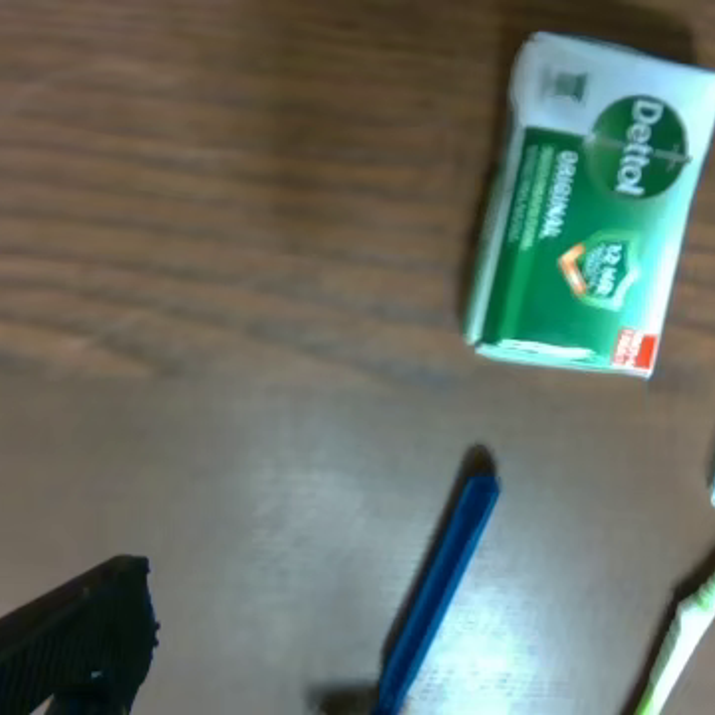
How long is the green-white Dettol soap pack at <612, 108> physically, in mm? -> 87 mm
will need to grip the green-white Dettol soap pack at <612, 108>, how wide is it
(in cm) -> 5.4 cm
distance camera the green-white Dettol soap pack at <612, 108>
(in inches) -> 6.7 in
